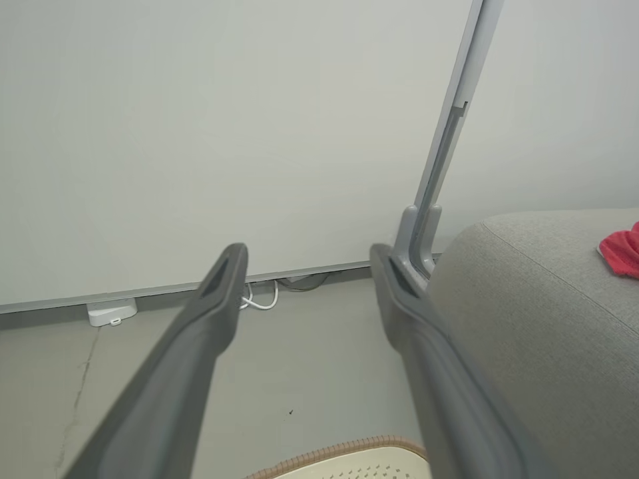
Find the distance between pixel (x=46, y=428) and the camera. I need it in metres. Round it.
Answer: 0.50
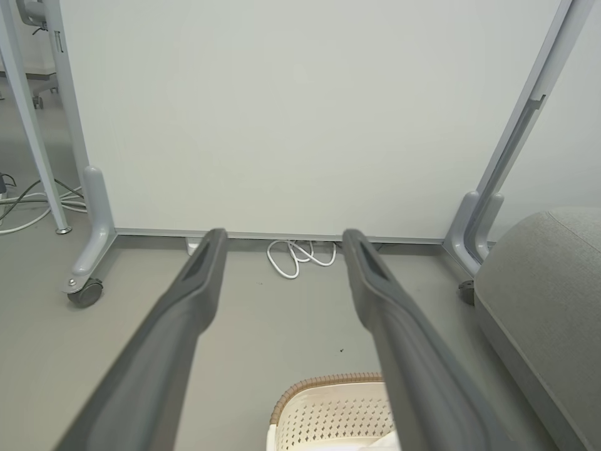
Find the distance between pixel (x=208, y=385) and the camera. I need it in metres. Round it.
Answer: 0.55
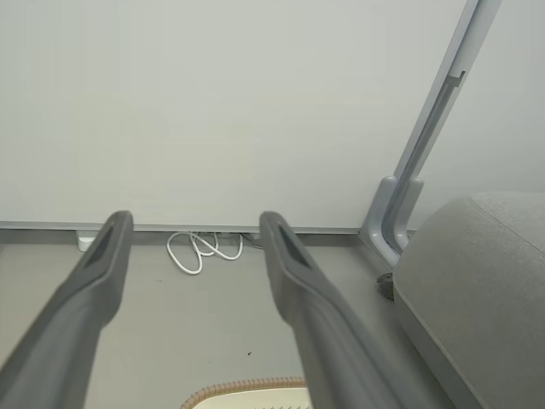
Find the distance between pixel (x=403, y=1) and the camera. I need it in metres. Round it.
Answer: 0.68
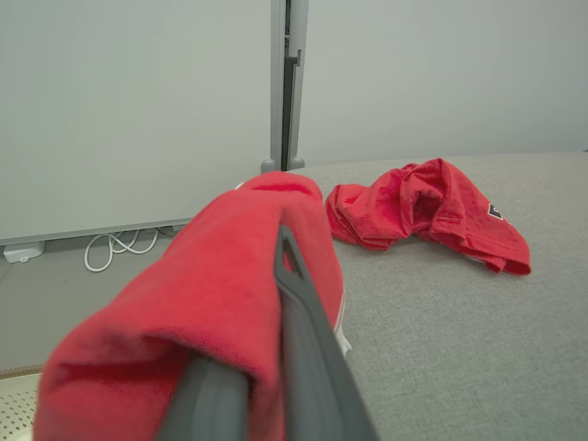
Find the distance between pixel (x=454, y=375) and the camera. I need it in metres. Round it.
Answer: 0.24
